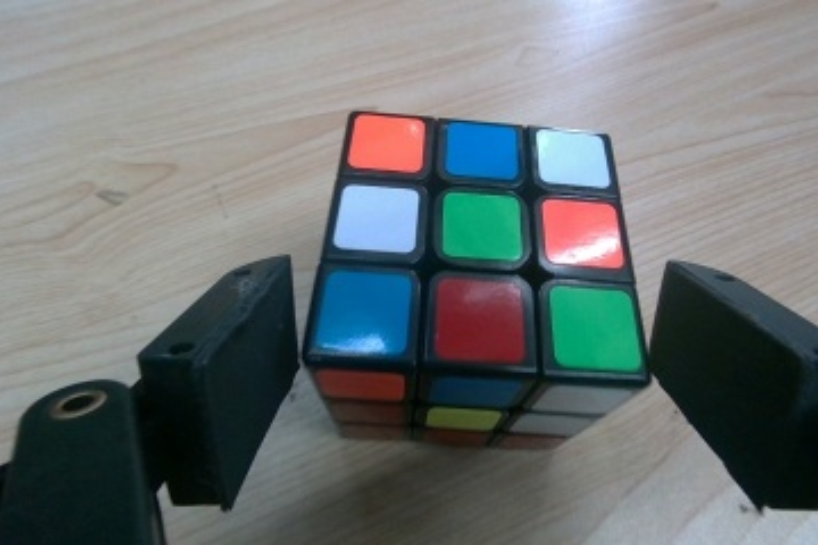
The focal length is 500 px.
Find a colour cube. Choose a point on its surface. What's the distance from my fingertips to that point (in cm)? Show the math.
Where the fingertips would meet: pixel (471, 305), depth ≈ 11.4 cm
Colour cube: pixel (473, 344), depth ≈ 7.4 cm
Ahead = object depth - fingertip depth = 7.4 - 11.4 = -4.0 cm
Right of the fingertips ≈ -0.3 cm
Down from the fingertips ≈ 0.3 cm
Straight-line distance = √(ahead² + right² + down²) = √((-4.0)² + (-0.3)² + 0.3²) = 4.0 cm
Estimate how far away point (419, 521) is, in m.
0.117
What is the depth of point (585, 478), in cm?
12.4
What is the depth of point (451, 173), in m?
0.091
